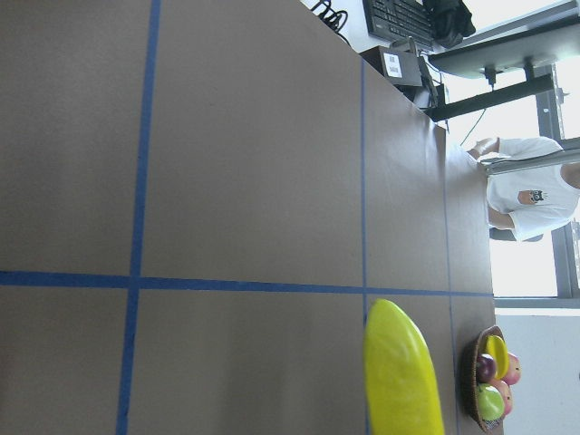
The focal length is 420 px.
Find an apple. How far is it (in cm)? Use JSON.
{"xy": [512, 376], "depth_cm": 104.3}
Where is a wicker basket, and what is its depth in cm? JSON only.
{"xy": [468, 384], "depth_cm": 93.9}
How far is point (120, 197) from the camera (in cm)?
34.8
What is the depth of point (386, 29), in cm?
107.9
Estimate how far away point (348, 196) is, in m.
0.644
